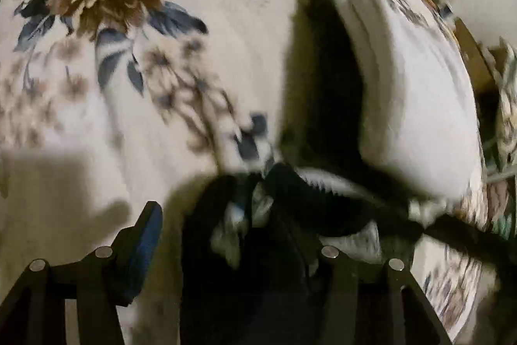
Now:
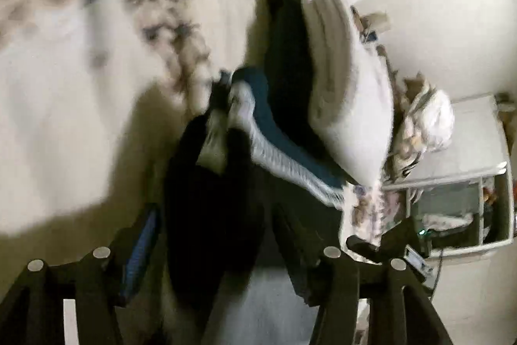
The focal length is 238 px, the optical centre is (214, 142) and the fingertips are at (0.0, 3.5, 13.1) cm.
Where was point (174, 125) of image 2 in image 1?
[202, 185]
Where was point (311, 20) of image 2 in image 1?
[350, 25]
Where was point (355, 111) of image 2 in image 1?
[405, 132]
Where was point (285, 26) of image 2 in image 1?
[327, 38]
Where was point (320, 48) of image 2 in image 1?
[366, 54]
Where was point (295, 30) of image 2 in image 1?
[337, 41]
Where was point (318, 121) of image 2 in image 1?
[369, 154]
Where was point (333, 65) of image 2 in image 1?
[379, 75]
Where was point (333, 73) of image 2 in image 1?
[380, 86]
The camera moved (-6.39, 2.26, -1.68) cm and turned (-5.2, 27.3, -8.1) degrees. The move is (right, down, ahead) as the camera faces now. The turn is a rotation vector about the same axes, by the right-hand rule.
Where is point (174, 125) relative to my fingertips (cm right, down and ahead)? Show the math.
In image 1: (202, 185)
Lens distortion: small
Without the rotation = (202, 185) rotated by (5.2, -27.3, 8.1) degrees = (71, 156)
Shift in x = 71 − 174 = -103 px
Pixels from centre = 71 − 214 = -143 px
Depth = (focal length × move right − pixels from centre × move ahead) / shift = (238 × (-6.39) − (-143) × (-1.68)) / (-103) = (-1520.82 − 240.24) / (-103) = -1761.06 / (-103) = 17.1 cm
Right of the camera = (x − centre x) × depth / focal length = (174 − 214) × 17.1 / 238 = -2.9 cm
Down from the camera = (y − centre y) × depth / focal length = (125 − 142) × 17.1 / 238 = -1.2 cm
From the fingertips = (right, down, depth) − fingertips = (-2.9, -1.2, 17.1) − (0.0, 3.5, 13.1) = (-2.9, -4.7, 4.0) cm
Is that point where the fingertips would close? no
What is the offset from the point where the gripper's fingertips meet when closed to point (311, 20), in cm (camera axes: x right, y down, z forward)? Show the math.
In image 1: (350, 25)
Lens distortion: too large to triangulate
Depth ≈ 24.5 cm
Right of the camera ≈ 11.8 cm
Down from the camera ≈ -14.9 cm
From the fingertips = (right, down, depth) − fingertips = (11.8, -14.9, 24.5) − (0.0, 3.5, 13.1) = (11.8, -18.4, 11.4) cm
Is that point where the fingertips would close? no
